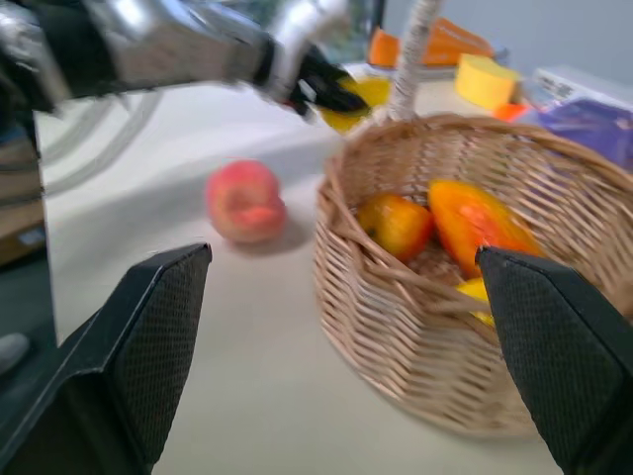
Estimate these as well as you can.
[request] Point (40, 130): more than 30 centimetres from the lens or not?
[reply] Yes
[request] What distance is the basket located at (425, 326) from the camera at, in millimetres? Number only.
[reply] 173
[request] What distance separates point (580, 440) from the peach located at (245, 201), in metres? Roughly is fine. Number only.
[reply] 0.26
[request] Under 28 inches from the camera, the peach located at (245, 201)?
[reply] Yes
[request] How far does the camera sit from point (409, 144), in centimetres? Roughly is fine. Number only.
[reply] 30
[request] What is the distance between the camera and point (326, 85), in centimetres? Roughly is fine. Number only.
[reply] 36
